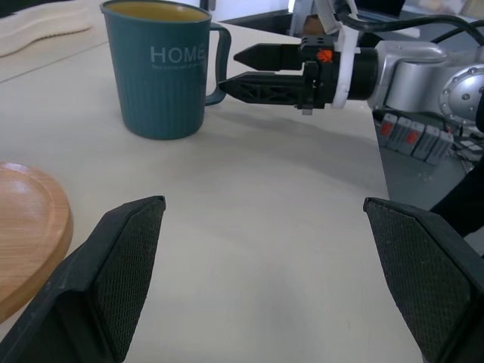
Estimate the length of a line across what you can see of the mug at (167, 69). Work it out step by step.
Real size ≈ 7.2 cm
Opposite edges: (113, 69), (206, 69)
Size in pixels = 206 - 113 = 93 px
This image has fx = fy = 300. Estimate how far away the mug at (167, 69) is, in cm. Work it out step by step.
Distance = focal length * real size / size in pixels = 300 * 7.2 / 93 = 23.2 cm
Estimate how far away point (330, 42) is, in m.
0.266
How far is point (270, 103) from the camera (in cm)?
27.4
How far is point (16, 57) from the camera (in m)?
0.366
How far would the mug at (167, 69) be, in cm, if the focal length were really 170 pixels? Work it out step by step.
Distance = focal length * real size / size in pixels = 170 * 7.2 / 93 = 13.2 cm
